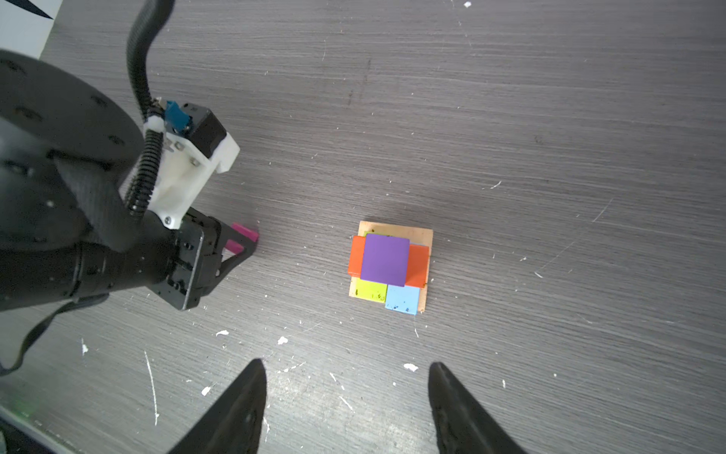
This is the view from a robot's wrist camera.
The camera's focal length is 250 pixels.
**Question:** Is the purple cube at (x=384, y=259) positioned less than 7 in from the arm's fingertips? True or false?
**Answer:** true

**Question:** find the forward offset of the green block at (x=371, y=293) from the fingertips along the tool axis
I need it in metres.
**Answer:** 0.125

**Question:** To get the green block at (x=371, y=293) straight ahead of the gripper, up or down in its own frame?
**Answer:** down

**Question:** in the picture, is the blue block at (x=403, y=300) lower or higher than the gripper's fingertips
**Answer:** higher

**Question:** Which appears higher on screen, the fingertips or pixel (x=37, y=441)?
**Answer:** the fingertips

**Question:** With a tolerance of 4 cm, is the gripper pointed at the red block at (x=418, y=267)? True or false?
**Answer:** false

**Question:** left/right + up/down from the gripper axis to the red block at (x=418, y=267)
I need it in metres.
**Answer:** right by 0.053, then down by 0.023

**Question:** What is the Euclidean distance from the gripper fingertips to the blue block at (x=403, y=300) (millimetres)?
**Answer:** 146

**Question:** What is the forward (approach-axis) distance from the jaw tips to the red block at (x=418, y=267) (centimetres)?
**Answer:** 9.6

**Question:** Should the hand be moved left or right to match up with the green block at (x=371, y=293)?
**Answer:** right

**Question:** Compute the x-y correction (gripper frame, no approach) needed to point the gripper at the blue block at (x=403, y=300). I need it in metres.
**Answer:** right by 0.051, then down by 0.072

